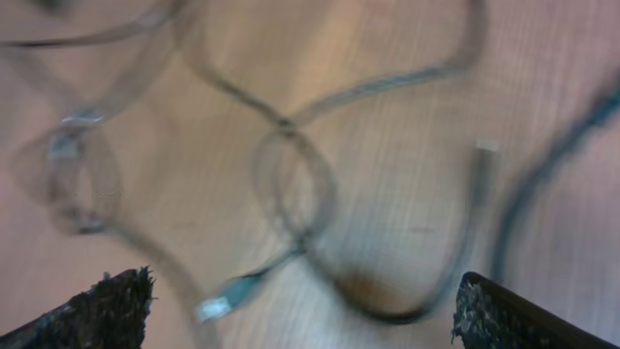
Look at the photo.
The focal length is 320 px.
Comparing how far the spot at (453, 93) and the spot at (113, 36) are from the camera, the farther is the spot at (113, 36).
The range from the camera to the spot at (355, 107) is 22.7 cm.
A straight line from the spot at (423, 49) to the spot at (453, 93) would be 4.0 cm long.
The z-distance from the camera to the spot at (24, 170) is 36.1 cm.
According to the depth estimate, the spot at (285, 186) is 23.0 cm from the camera.
